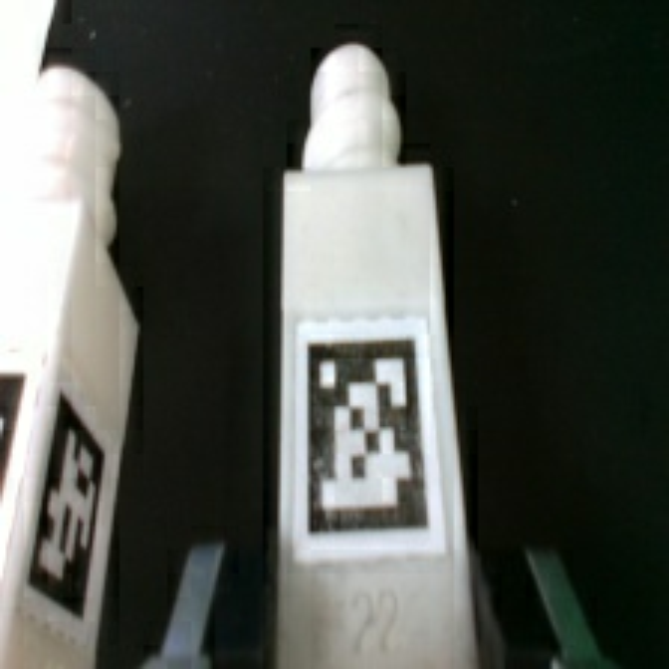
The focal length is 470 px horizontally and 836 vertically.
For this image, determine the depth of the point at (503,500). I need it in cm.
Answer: 10.9
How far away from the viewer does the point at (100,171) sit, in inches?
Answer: 4.4
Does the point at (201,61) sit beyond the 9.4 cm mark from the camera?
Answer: yes
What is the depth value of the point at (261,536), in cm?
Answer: 10.6
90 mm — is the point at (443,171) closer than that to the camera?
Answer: no
